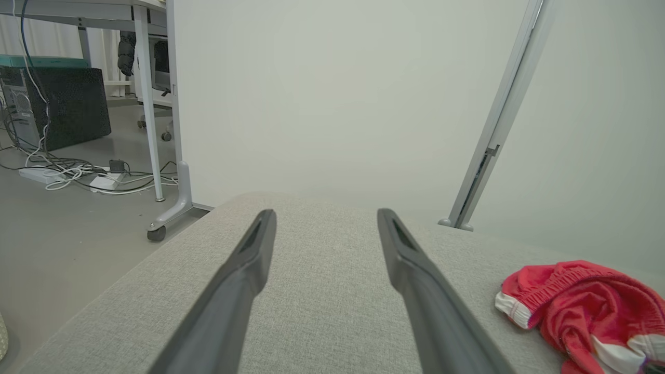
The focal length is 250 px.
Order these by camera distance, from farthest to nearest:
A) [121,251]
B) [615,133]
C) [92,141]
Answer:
[92,141] → [121,251] → [615,133]

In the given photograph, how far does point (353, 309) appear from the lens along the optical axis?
27.9cm

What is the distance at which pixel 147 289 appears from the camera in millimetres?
277

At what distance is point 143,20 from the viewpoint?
0.908 m

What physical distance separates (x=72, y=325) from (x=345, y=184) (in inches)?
28.91

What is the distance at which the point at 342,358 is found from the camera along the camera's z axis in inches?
9.06

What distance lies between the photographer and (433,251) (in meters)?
0.406

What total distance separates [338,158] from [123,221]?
89.9cm

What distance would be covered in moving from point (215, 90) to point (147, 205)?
66.8 cm

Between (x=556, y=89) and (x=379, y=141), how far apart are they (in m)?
0.490

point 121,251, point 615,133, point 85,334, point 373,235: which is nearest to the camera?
point 85,334

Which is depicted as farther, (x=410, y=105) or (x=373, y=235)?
(x=410, y=105)

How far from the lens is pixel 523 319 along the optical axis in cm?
26.5

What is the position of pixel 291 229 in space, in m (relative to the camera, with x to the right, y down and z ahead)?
(-0.065, 0.050, 0.413)

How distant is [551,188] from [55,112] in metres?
2.534

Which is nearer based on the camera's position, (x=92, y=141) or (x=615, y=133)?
(x=615, y=133)

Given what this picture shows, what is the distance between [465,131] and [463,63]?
184 millimetres

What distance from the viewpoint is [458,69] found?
689 millimetres

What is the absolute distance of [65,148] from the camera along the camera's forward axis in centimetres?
160.7

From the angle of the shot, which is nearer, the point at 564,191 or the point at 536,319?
the point at 536,319

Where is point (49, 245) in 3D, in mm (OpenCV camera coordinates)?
(-951, 156, 808)

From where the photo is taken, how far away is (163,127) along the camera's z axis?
2.243 metres

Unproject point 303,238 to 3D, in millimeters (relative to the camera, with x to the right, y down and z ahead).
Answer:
(-44, 60, 393)
